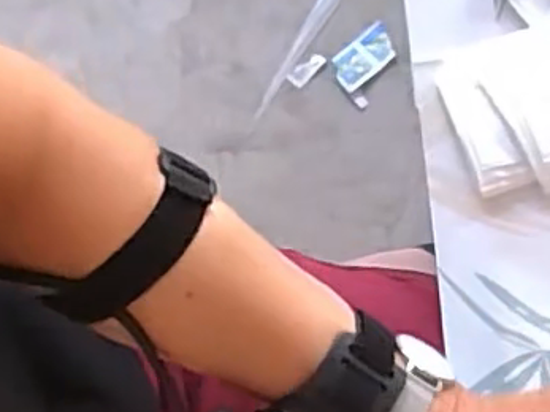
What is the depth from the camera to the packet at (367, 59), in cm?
114.7
